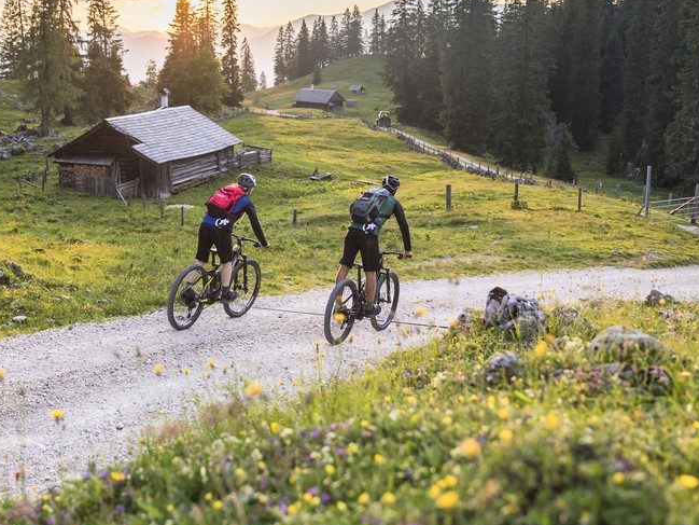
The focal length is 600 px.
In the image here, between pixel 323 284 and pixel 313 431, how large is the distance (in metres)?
11.0

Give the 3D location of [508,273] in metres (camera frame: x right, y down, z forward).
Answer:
(4.76, 0.27, 17.97)

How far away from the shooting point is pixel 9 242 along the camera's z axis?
731 inches

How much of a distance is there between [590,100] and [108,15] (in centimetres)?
5527

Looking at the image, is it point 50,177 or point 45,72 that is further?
point 45,72

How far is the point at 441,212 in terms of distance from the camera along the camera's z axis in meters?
27.5

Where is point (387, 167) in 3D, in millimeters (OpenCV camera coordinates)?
(3043, -7734, 47894)

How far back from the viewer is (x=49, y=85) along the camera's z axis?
44.0 meters

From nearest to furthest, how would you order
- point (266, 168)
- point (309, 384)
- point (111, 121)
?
1. point (309, 384)
2. point (111, 121)
3. point (266, 168)

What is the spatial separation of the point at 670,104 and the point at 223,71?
5159 cm

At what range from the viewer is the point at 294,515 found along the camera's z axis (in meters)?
3.58

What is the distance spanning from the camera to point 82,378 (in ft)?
29.7

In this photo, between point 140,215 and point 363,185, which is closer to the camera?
point 140,215

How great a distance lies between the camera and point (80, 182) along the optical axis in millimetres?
33823

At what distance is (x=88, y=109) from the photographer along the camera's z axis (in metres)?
54.6

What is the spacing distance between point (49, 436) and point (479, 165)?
45887 mm

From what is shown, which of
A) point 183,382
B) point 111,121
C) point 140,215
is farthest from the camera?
point 111,121

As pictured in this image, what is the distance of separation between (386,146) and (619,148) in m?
26.3

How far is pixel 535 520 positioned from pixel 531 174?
173 feet

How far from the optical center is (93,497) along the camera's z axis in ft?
15.1

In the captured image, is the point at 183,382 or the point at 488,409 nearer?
the point at 488,409

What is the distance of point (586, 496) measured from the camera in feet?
9.92

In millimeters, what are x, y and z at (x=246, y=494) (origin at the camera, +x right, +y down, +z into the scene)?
(-662, 1469, 4001)
